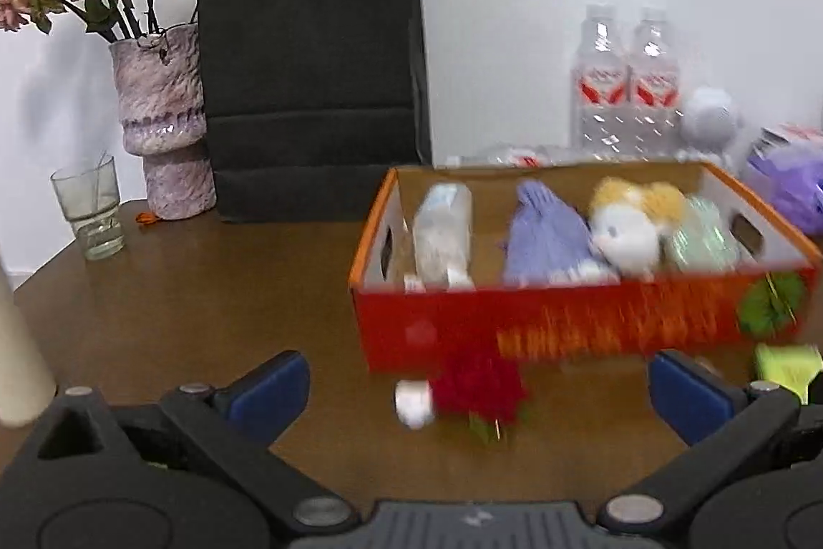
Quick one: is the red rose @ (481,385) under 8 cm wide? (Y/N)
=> Y
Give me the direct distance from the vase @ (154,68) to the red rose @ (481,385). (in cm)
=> approx. 51.7 cm
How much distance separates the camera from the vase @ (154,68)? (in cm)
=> approx. 52.0 cm
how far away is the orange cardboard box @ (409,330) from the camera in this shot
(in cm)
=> approx. 33.1 cm
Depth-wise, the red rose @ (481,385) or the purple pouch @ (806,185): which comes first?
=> the red rose
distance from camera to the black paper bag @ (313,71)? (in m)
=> approx. 0.531 m
